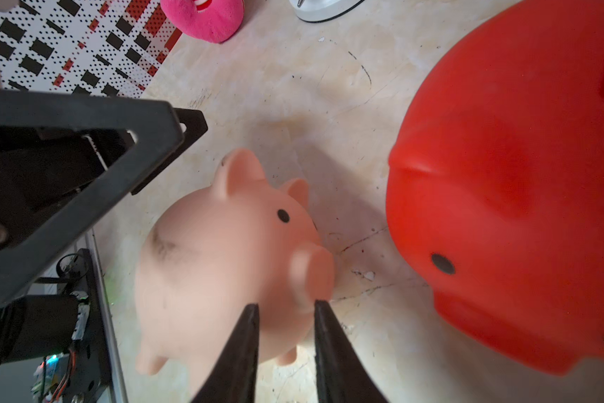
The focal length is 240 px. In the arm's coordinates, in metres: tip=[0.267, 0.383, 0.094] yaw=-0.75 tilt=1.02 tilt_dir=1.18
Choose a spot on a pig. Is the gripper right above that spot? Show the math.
Pig: pixel (217, 273)
Spot straight below the gripper: (286, 323)
Error right in the picture ≈ -0.021 m
Error up in the picture ≈ 0.017 m
Picture right, in the arm's axes = (cos(yaw), sin(yaw)) = (cos(-0.75), sin(-0.75)) = (0.732, -0.682)
Picture up, in the arm's axes = (-sin(yaw), cos(yaw)) = (0.682, 0.732)
Move = error right * picture right + error up * picture up = -0.021 * (0.732, -0.682) + 0.017 * (0.682, 0.732) = (-0.004, 0.027) m
Goal = tip + move = (0.267, 0.383) + (-0.004, 0.027) = (0.263, 0.410) m
Distance to move = sqrt((-0.004)^2 + 0.027^2) = 0.027 m
Lined up (within 0.02 m)? 0.027 >= 0.02, so no
